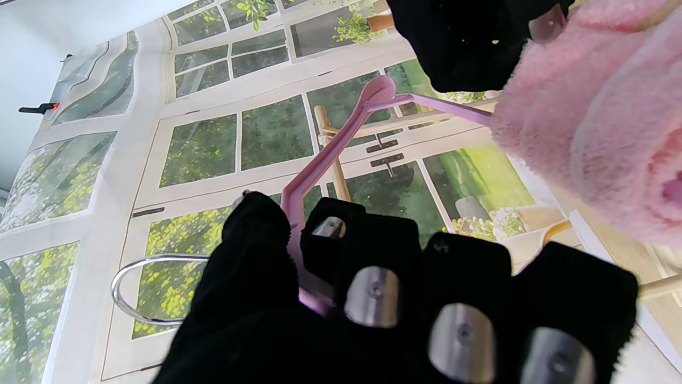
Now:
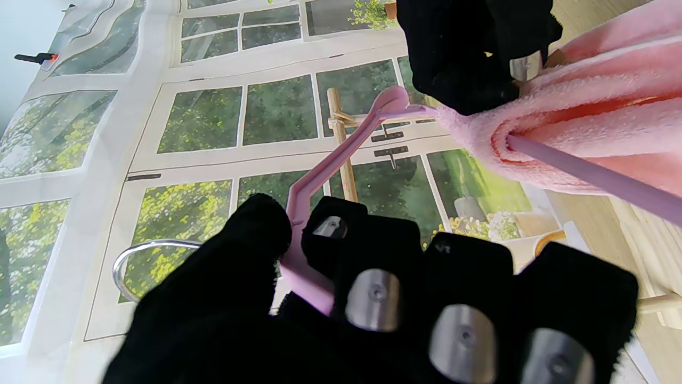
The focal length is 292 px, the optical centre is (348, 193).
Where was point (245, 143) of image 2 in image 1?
[243, 168]
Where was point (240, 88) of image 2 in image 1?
[234, 116]
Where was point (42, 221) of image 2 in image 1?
[53, 266]
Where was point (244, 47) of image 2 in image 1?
[235, 75]
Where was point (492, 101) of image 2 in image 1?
moved
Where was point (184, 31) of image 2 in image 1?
[177, 67]
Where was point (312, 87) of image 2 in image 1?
[304, 106]
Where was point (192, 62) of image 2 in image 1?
[186, 95]
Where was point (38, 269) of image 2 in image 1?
[52, 313]
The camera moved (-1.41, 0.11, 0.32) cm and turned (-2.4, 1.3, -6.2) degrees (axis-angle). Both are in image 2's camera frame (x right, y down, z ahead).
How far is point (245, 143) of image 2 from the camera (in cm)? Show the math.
Match in image 1: (243, 168)
Lens distortion: small
Corrected for the turn = (243, 168) rotated by (2.4, -1.3, 6.2) degrees = (239, 144)
Parallax in x = 239 - 245 = -6 px, too small to triangulate
Estimated depth: about 64.7 cm
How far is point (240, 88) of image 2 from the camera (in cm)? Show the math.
Match in image 1: (234, 116)
Lens distortion: small
Corrected for the turn = (234, 116) rotated by (2.4, -1.3, 6.2) degrees = (235, 89)
Parallax in x = 235 - 240 = -5 px, too small to triangulate
Estimated depth: about 72.8 cm
